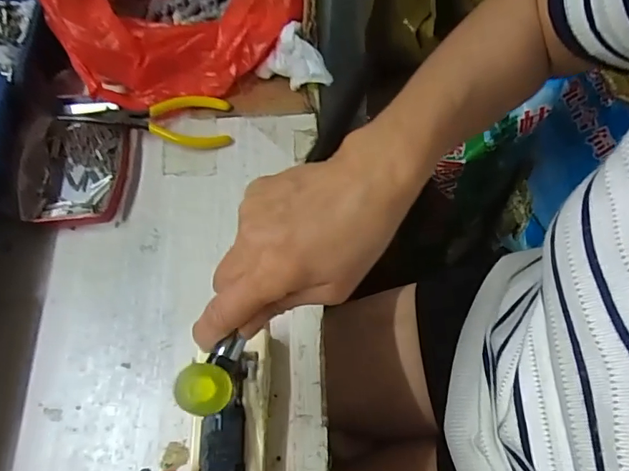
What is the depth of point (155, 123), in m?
0.382
